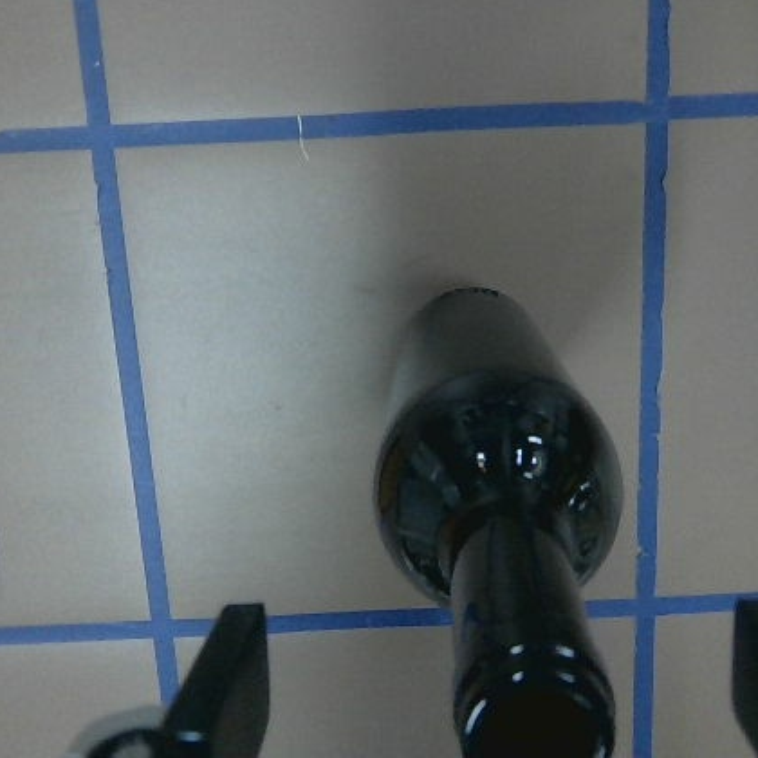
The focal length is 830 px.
**Question:** How far does the arm still need to advance before the fingertips are even with the bottle?
1: 10 cm
2: 5 cm
**Answer:** 2

